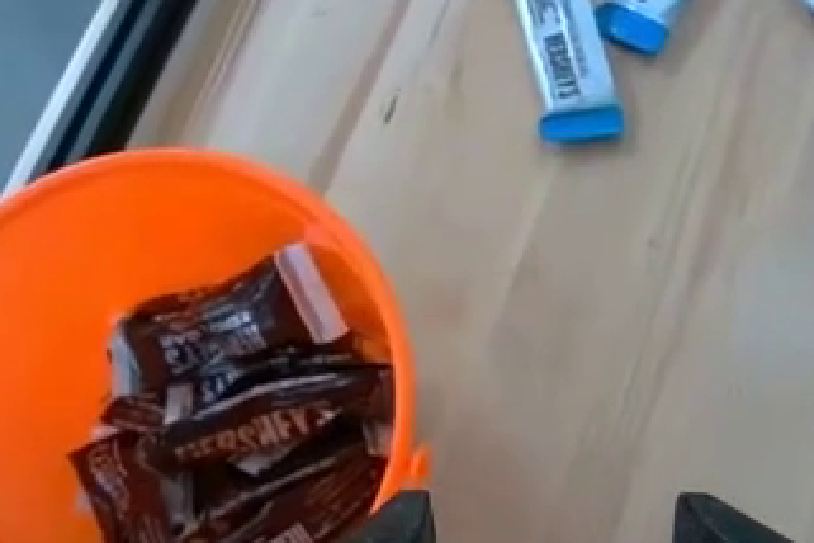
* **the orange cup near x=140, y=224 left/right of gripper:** left
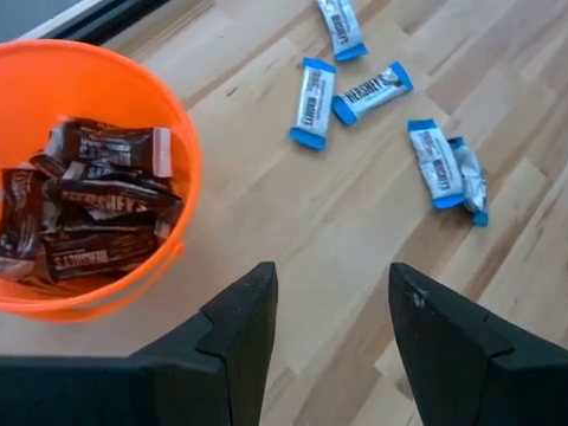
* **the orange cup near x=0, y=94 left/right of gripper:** left
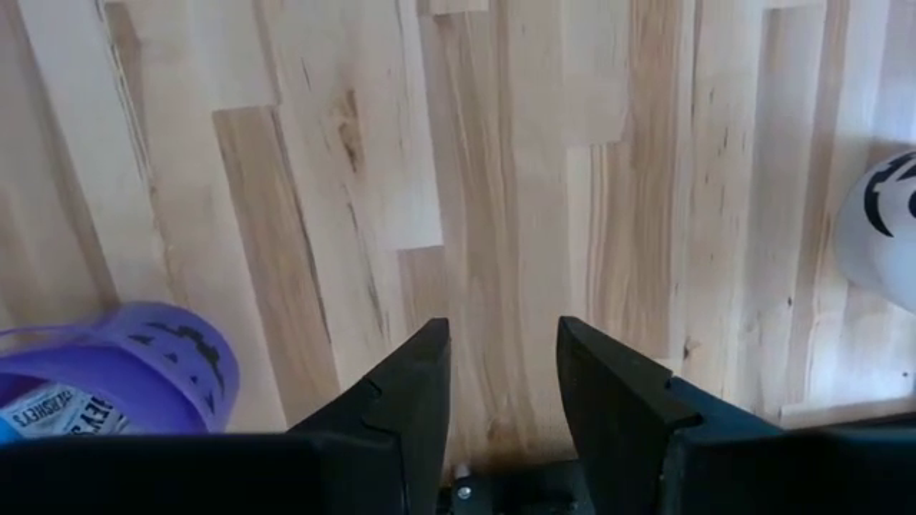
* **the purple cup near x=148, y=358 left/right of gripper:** left
